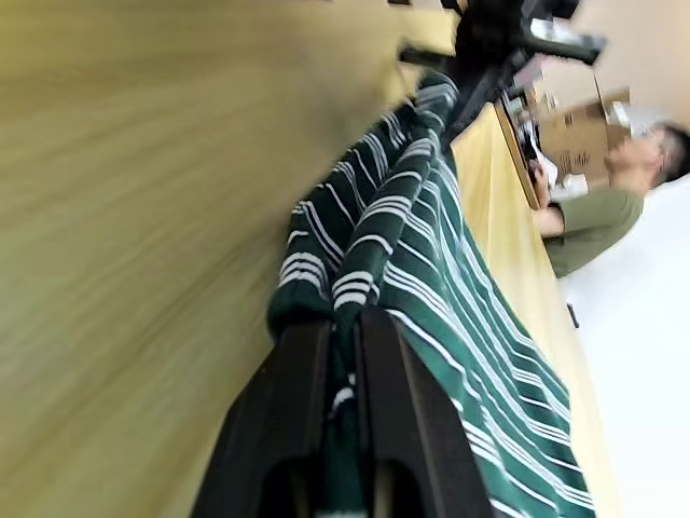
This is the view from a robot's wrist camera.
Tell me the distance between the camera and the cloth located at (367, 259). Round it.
About 4 inches.
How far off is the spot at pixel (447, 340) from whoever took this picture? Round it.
About 5 inches.
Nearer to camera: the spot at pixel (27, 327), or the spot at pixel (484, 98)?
The spot at pixel (27, 327).
